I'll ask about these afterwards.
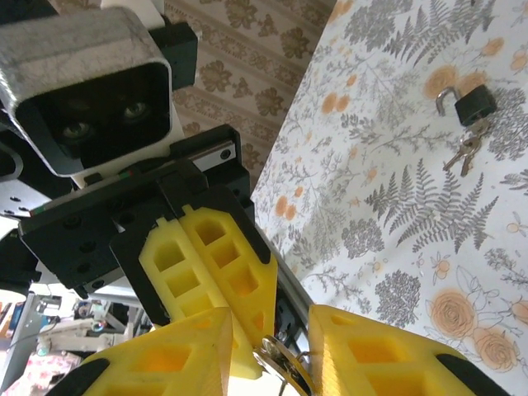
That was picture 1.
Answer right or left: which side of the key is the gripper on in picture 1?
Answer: left
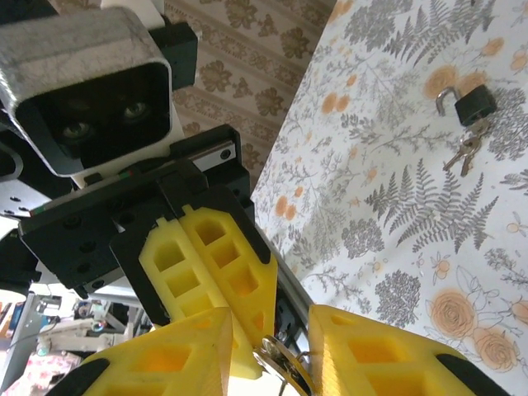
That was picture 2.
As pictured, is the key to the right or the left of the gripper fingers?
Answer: right
